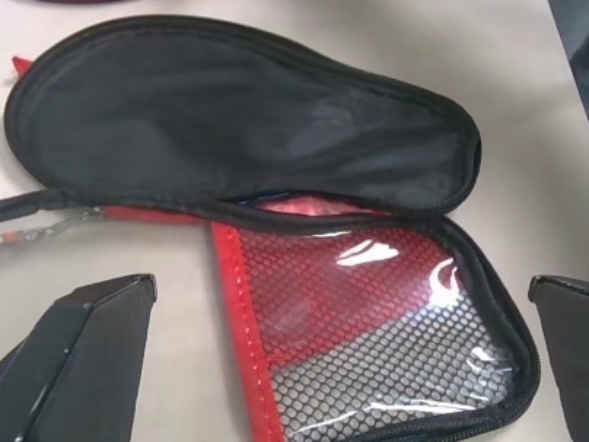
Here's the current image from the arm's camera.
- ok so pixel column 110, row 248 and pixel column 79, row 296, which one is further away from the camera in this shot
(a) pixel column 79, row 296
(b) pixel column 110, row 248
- b
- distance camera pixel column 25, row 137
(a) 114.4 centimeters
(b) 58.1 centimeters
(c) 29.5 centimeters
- c
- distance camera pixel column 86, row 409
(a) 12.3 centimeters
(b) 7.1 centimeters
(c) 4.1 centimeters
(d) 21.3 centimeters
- b
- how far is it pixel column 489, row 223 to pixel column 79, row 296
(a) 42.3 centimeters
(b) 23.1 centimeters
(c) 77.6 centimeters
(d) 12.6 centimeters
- b
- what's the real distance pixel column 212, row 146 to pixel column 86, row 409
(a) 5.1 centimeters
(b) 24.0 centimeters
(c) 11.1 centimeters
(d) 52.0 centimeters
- b
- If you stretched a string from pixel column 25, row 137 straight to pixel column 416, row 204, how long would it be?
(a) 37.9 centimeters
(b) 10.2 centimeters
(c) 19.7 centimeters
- c
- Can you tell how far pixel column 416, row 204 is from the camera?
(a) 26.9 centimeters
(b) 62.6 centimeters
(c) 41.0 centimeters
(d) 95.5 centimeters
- a
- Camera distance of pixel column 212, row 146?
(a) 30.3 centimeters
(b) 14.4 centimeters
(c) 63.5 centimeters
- a
